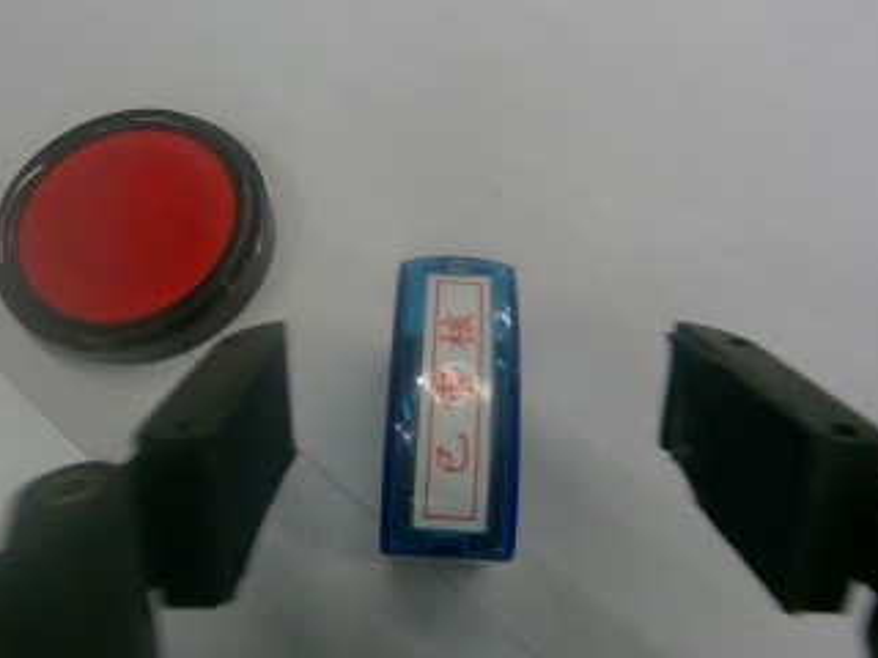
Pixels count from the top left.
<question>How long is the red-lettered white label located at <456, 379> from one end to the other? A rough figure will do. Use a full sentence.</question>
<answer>The object referred to as the red-lettered white label located at <456, 379> is roughly 37 millimeters long.</answer>
